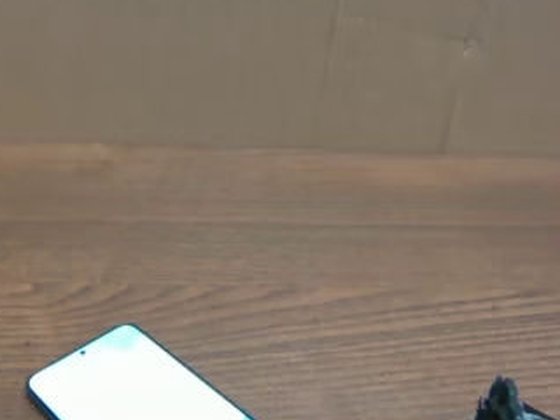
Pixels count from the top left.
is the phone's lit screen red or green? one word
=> White
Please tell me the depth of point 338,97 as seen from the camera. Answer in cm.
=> ~61.9cm
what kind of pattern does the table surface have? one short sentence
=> It has a brown wood grain pattern with streaky lines running across it.
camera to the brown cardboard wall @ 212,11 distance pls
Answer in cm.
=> ~55.6cm
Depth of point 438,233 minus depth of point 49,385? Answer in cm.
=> ~20.9cm
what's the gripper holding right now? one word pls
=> Nothing
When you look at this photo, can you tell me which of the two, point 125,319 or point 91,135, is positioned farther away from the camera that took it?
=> point 91,135
